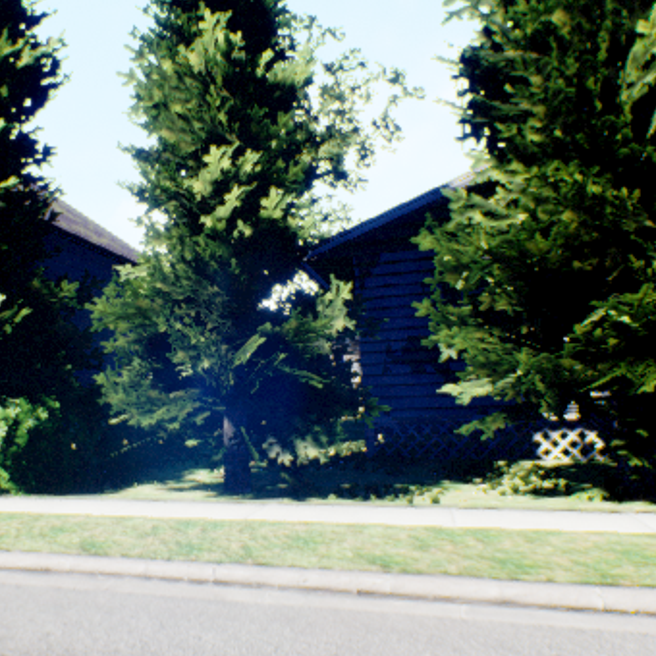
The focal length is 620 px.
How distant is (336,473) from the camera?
1159cm

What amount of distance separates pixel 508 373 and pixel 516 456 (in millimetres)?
5011

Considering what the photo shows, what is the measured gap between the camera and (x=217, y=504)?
26.2 ft

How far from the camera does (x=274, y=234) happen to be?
9.39 m

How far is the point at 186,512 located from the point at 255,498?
186 cm

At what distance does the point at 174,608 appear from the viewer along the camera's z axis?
4.17 meters

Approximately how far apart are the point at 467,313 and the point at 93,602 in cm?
694

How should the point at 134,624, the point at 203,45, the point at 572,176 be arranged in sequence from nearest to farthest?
the point at 134,624 < the point at 572,176 < the point at 203,45

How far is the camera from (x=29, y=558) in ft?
16.7

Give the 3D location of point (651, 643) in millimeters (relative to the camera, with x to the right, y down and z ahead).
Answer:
(1752, 1770, 3853)

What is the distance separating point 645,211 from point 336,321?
3.99 metres

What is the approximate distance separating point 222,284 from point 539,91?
5070mm

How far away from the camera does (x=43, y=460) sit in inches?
361

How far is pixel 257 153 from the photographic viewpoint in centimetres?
986

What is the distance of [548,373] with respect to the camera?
8237 millimetres

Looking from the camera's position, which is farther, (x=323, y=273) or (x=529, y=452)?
(x=323, y=273)

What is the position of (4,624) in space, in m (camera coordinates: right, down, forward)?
(-2.13, 1.96, 3.74)

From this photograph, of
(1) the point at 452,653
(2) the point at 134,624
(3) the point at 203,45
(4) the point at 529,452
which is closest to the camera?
(1) the point at 452,653

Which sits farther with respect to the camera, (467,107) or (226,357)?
(467,107)

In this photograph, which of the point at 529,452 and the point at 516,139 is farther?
the point at 529,452

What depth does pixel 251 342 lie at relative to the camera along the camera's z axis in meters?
8.44

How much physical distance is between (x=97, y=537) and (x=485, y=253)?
5688 millimetres

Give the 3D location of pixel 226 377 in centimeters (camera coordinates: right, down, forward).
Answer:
(-145, 69, 847)
